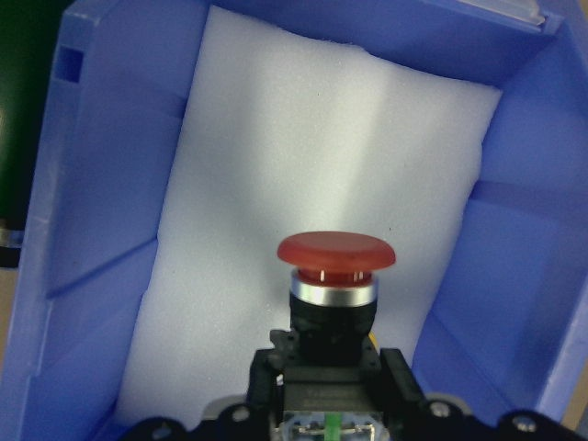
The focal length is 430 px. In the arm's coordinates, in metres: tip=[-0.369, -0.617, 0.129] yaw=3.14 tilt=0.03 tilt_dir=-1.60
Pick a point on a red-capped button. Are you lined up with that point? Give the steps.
Red-capped button: pixel (329, 257)
Spot straight below the gripper: (327, 374)
Gap right in the picture ≈ 0.001 m
Gap up in the picture ≈ 0.046 m
Picture right, in the arm's axes = (cos(yaw), sin(yaw)) = (cos(3.14), sin(3.14)) = (-1.000, 0.002)
Picture up, in the arm's axes = (-sin(yaw), cos(yaw)) = (-0.002, -1.000)
Move = gap right × picture right + gap up × picture up = 0.001 × (-1.000, 0.002) + 0.046 × (-0.002, -1.000) = (-0.001, -0.046) m
Goal = tip + move = (-0.369, -0.617) + (-0.001, -0.046) = (-0.370, -0.663) m
Length of the move = √((-0.001)² + (-0.046)²) = 0.046 m
Lined up (within 0.02 m)? 0.046 ≥ 0.02, so no
